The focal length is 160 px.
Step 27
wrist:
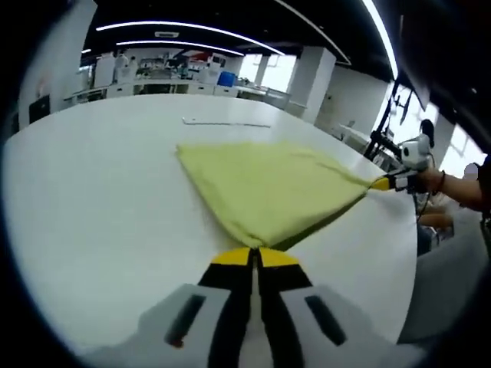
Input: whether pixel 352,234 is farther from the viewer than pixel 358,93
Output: No
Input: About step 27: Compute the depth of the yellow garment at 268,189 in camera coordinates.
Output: 0.7 feet
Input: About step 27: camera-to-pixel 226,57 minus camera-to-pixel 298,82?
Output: 6.8 feet
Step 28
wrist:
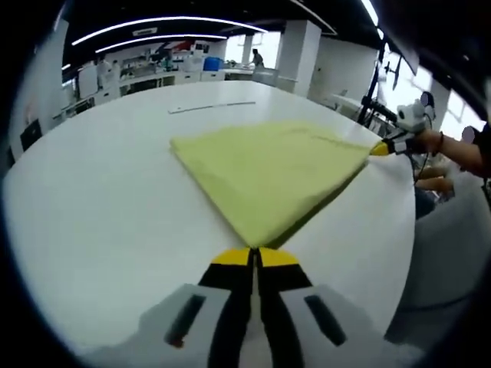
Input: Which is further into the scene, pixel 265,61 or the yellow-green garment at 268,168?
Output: Pixel 265,61
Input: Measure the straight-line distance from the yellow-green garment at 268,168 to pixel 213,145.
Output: 0.3 feet
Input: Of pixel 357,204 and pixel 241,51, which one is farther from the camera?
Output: Pixel 241,51
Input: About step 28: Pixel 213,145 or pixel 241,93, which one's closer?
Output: Pixel 213,145
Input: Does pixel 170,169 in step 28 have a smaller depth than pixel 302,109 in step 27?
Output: Yes
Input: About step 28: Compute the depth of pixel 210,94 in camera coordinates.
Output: 1.9 feet
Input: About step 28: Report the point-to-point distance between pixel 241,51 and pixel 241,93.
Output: 20.9 feet
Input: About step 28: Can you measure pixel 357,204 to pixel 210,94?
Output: 2.1 feet
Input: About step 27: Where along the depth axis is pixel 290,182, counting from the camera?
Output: 0.8 feet
